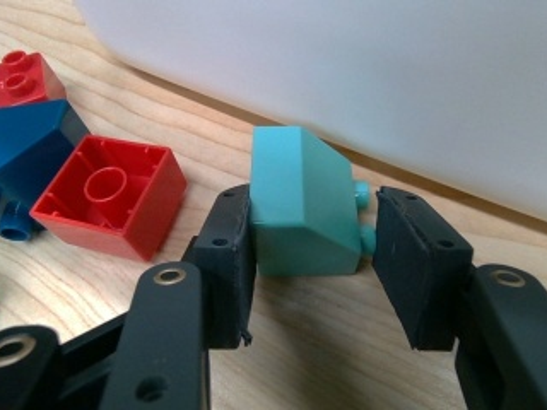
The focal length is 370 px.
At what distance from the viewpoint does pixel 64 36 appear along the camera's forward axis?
7.81 inches

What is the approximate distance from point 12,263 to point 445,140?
5.55 inches

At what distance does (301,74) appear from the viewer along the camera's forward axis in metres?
0.107

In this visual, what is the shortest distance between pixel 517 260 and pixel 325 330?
0.061 m

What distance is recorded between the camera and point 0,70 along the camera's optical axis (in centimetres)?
15.4

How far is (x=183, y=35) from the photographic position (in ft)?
0.403

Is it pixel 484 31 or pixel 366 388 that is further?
pixel 366 388

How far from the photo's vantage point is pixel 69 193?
118 mm

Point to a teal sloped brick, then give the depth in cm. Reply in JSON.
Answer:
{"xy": [301, 205], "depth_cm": 8.3}

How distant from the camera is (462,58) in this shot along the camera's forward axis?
0.253 feet

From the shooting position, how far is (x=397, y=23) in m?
0.079

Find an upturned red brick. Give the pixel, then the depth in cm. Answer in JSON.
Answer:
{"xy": [108, 197], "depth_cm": 11.9}

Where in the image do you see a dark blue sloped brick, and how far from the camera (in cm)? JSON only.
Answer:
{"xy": [5, 161], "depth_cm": 10.9}

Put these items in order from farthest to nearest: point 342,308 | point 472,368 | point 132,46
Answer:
point 132,46 > point 342,308 > point 472,368

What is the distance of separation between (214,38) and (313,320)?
9.0 cm

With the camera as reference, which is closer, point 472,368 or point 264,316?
point 472,368

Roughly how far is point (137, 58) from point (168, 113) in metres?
0.024

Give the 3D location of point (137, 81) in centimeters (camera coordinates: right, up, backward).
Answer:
(-6.2, 5.7, -17.1)

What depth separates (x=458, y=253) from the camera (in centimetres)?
6.7

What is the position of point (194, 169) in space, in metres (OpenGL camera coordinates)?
(-0.029, 0.013, -0.139)
